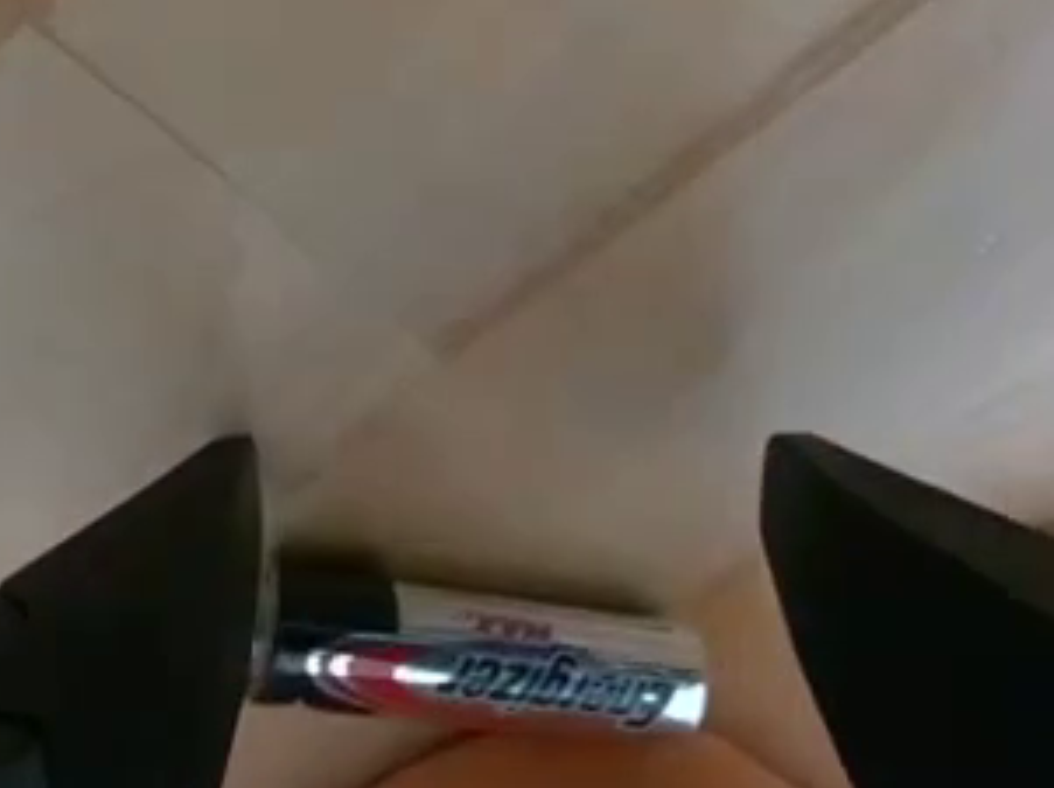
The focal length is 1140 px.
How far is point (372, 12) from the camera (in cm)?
8.4
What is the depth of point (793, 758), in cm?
14.5
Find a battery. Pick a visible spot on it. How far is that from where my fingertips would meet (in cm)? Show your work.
Where the fingertips would meet: pixel (505, 475), depth ≈ 10.9 cm
Battery: pixel (379, 646), depth ≈ 11.2 cm
Forward = object depth - fingertip depth = 11.2 - 10.9 = 0.3 cm
Right of the fingertips ≈ -1.2 cm
Down from the fingertips ≈ 1.7 cm
Distance = √(forward² + right² + down²) = √(0.3² + (-1.2)² + 1.7²) = 2.1 cm
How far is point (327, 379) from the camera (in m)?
0.104
